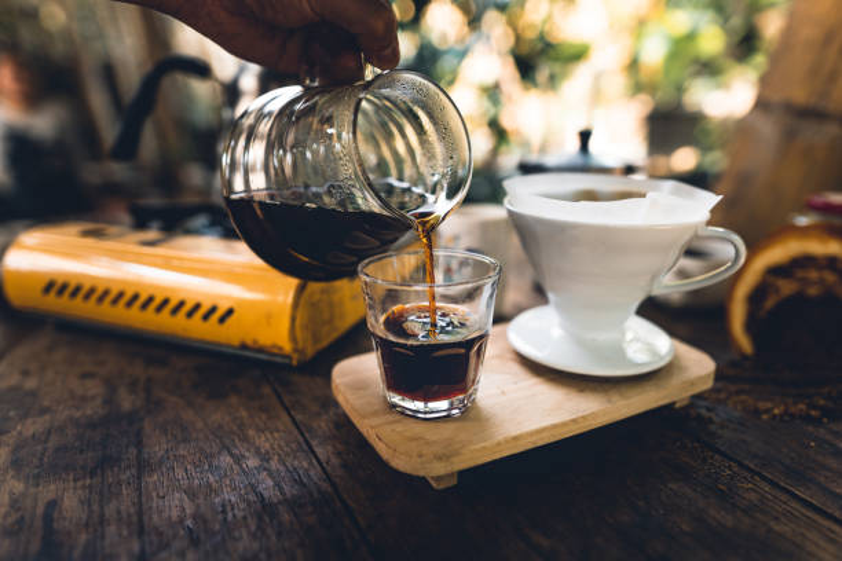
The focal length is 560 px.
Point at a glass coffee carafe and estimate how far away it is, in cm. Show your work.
Position in the image: (343, 172)
Edge pixels: (227, 208), (467, 131)
Span in the image = sqrt((467 - 227)^2 + (208 - 131)^2) = 252 px
Physical span ≈ 15.4 cm
Distance = focal length * physical span / span in the image = 560 * 15.4 / 252 = 34.2 cm
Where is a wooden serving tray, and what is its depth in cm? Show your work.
Position in the image: (508, 407)
Edge pixels: (357, 426), (711, 382)
Span in the image = sqrt((711 - 357)^2 + (426 - 382)^2) = 357 px
Physical span ≈ 19.4 cm
Distance = focal length * physical span / span in the image = 560 * 19.4 / 357 = 30.4 cm
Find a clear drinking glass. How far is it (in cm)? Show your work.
Position in the image: (412, 333)
Edge pixels: (431, 418), (434, 252)
Span in the image = sqrt((434 - 431)^2 + (418 - 252)^2) = 166 px
Physical span ≈ 8.9 cm
Distance = focal length * physical span / span in the image = 560 * 8.9 / 166 = 30.0 cm
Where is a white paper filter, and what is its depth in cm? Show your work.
Position in the image: (611, 211)
Edge pixels: (509, 194), (713, 205)
Span in the image = sqrt((713 - 509)^2 + (205 - 194)^2) = 204 px
Physical span ≈ 11.5 cm
Distance = focal length * physical span / span in the image = 560 * 11.5 / 204 = 31.6 cm
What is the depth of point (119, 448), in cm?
31.1
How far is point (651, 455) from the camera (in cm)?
30.0
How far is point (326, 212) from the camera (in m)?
0.334
